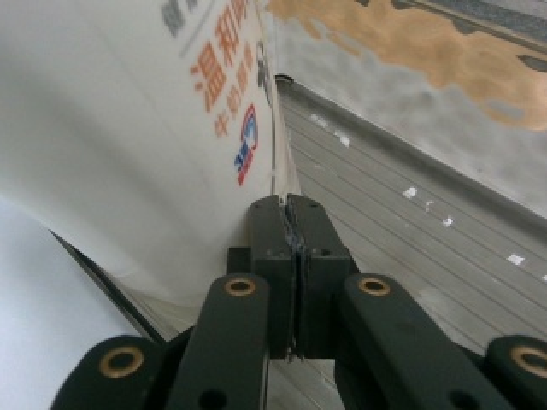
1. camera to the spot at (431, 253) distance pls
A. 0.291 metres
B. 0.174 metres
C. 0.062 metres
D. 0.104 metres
B
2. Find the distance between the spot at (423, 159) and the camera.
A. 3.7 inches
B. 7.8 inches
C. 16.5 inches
B
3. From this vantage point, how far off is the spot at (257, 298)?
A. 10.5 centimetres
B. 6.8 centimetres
B
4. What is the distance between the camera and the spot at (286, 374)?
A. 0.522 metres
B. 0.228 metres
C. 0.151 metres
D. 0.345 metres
C
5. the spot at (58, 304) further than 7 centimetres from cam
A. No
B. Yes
B
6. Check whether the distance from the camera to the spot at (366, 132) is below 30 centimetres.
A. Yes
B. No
A
